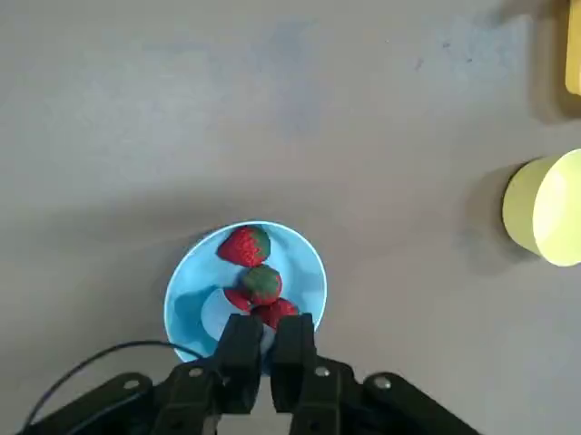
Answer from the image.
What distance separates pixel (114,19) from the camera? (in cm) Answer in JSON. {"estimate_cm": 23.7}
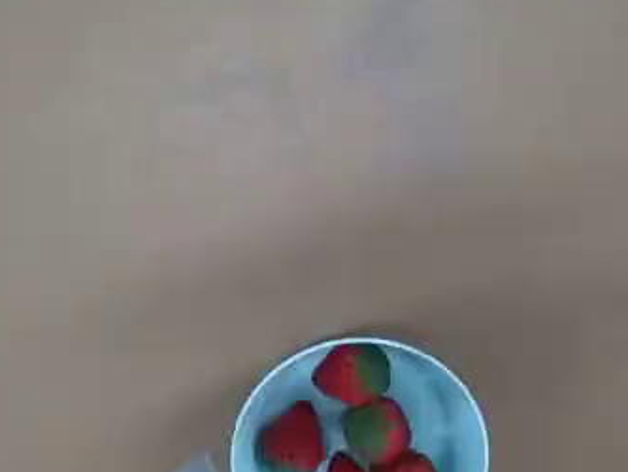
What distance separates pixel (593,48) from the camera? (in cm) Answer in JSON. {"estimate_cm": 35.6}
